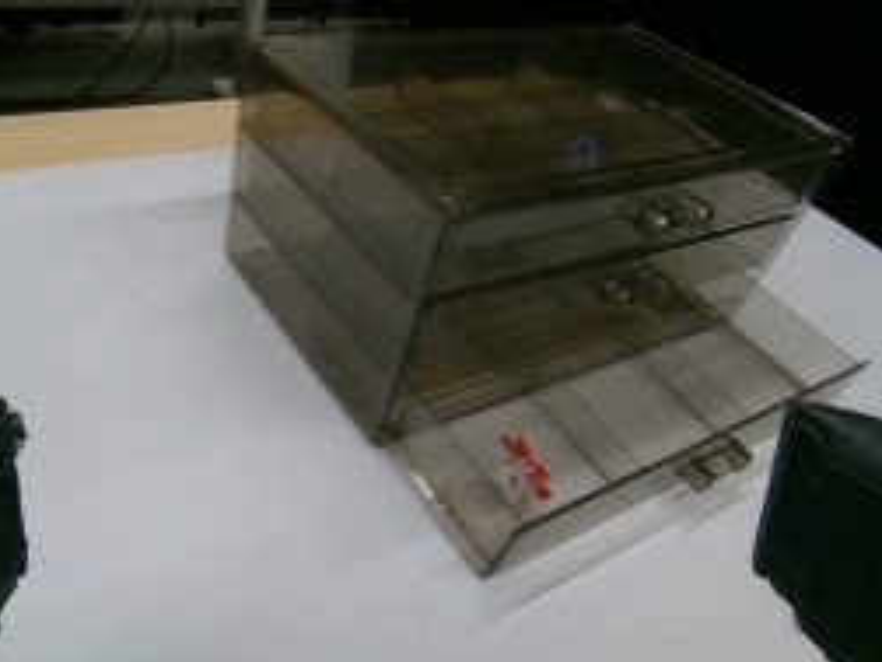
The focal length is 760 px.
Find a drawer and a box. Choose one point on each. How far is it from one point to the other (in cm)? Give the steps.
Drawer: pixel (649, 436), depth ≈ 32.8 cm
Box: pixel (509, 194), depth ≈ 23.9 cm
Offset across the image ≈ 11.2 cm
Depth offset = 32.8 − 23.9 = 8.9 cm
Straight-line distance = √(offset across the image² + depth offset²) = √(11.2² + 8.9²) = 14.3 cm
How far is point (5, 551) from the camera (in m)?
0.09
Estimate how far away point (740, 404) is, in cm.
35.5
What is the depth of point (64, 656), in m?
0.22
